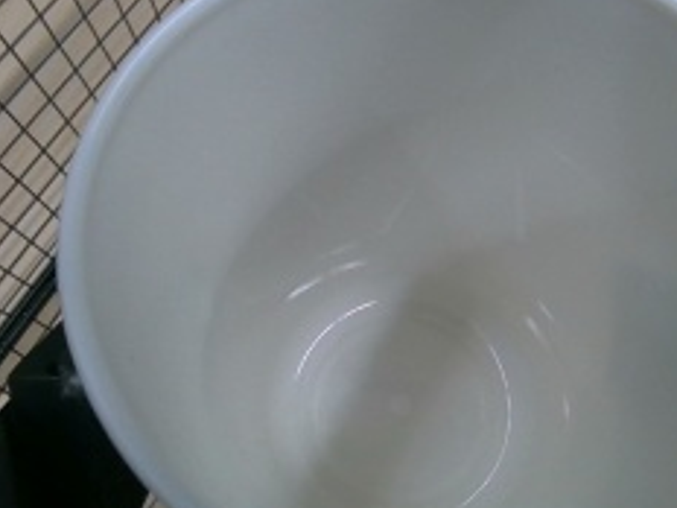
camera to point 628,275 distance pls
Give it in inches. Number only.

3.1

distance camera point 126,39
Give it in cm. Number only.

28.7

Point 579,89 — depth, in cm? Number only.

7.0

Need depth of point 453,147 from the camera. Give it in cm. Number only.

8.7

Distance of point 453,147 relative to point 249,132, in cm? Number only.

2.9

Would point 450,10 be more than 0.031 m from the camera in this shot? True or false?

true

